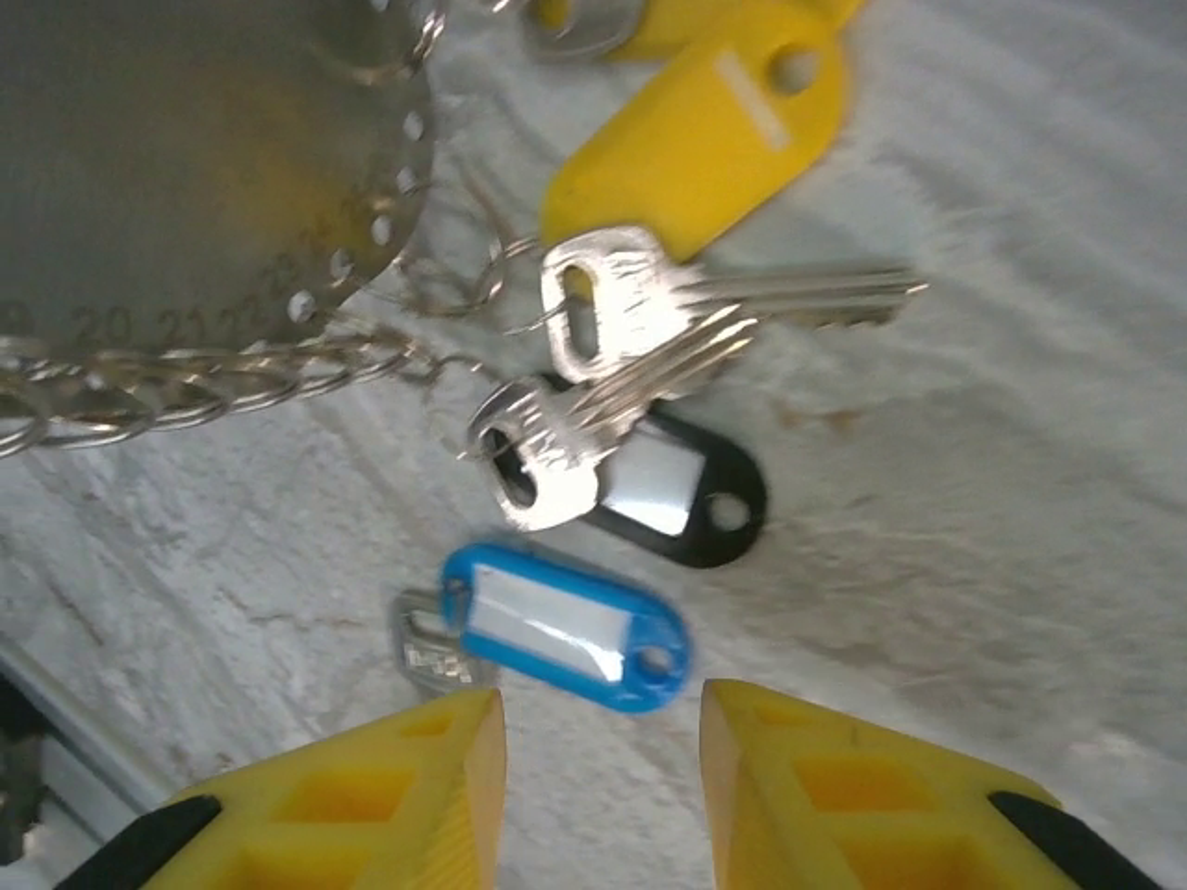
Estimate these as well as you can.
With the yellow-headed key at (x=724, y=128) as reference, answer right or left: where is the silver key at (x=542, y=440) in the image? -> left
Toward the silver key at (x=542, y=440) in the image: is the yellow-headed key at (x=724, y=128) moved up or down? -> down
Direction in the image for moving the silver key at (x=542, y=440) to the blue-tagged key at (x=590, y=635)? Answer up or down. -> down
